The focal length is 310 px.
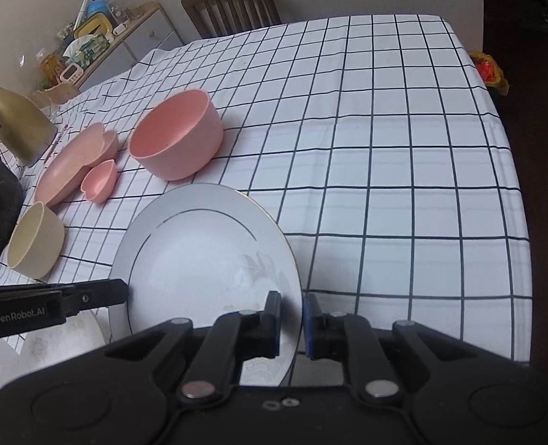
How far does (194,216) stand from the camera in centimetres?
19.5

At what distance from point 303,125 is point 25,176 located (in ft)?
2.553

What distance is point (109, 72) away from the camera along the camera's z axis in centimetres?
91.1

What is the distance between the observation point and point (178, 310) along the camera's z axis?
0.612ft

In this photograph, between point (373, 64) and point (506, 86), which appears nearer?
point (373, 64)

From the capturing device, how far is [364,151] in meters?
0.284

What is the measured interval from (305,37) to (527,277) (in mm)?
462

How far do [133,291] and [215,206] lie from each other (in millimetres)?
87

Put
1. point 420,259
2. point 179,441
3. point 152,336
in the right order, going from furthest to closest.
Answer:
point 420,259, point 152,336, point 179,441

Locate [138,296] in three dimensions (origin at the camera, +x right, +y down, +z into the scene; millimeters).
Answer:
(-95, 51, 199)

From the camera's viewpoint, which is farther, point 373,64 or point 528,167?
point 528,167

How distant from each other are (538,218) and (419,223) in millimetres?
1042

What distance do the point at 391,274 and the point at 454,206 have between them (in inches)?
3.13

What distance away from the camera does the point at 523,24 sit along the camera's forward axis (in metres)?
1.384

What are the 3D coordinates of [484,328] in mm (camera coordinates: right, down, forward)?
(143, 73, 169)

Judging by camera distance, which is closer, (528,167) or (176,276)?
(176,276)

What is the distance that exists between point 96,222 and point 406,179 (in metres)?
0.387

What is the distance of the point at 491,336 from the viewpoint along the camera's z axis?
16.4cm

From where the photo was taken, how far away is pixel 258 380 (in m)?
0.143

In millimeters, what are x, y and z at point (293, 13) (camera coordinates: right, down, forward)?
(64, -837, 1043)

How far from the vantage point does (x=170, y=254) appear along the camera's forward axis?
20.0cm

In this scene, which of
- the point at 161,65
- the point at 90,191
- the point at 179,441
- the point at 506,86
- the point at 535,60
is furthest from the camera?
the point at 535,60

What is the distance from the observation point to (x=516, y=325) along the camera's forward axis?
15.9 centimetres
